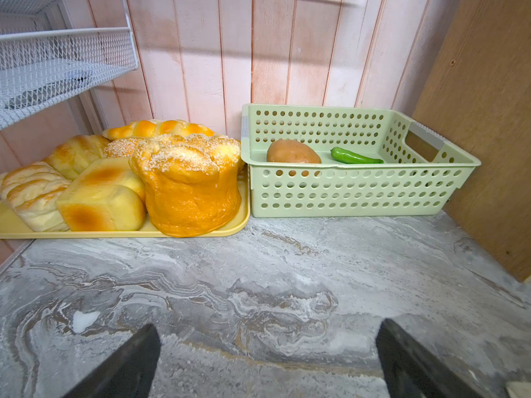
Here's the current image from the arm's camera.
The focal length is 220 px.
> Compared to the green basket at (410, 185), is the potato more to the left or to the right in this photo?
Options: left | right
left
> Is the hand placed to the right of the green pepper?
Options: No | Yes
No
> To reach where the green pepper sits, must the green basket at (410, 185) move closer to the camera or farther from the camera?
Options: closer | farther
farther
